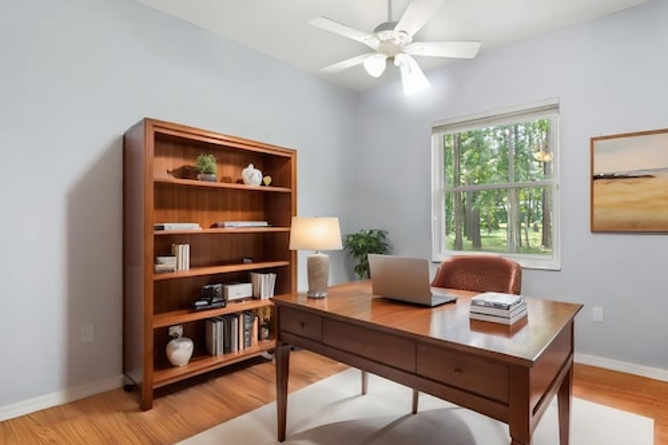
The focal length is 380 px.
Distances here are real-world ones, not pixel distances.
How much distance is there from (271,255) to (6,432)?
2.00m

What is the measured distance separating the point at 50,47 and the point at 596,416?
408cm

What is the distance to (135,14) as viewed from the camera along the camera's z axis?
290cm

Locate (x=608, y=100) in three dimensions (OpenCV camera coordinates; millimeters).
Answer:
(2165, -956, 2832)

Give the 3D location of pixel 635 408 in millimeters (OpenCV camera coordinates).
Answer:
(1888, 1163, 2236)

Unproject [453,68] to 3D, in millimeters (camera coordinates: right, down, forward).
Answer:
(1214, -1547, 3734)

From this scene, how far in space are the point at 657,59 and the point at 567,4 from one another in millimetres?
770

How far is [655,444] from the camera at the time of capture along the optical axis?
6.13 ft

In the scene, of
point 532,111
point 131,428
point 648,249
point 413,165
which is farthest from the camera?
point 413,165

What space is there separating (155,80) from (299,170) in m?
1.55

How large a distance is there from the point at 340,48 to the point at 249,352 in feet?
9.21

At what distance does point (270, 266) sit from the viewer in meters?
3.35

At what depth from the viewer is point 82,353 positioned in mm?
2660

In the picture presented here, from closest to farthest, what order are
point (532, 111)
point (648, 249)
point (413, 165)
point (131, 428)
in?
point (131, 428)
point (648, 249)
point (532, 111)
point (413, 165)

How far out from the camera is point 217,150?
10.7ft

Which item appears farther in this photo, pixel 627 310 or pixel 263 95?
pixel 263 95

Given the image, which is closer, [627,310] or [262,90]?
[627,310]

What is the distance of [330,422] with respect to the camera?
2193mm

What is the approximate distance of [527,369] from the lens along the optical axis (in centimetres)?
109

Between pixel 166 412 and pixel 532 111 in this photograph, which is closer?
pixel 166 412

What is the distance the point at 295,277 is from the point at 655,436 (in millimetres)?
2602

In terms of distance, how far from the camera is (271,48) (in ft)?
11.9

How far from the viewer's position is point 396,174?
4262 millimetres
